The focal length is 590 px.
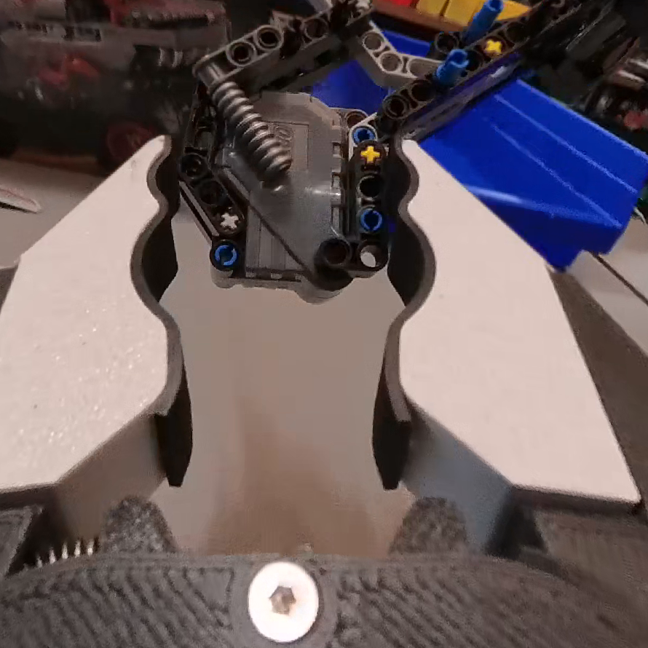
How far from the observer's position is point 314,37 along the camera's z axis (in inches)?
5.32

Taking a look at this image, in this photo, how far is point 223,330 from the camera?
0.283 metres

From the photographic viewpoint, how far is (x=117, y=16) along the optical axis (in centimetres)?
28.9

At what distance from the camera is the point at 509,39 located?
13.7 cm

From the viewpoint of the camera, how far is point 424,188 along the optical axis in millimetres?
109

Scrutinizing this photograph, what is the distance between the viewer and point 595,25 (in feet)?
0.469

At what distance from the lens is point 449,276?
92mm

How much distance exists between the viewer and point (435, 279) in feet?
0.300
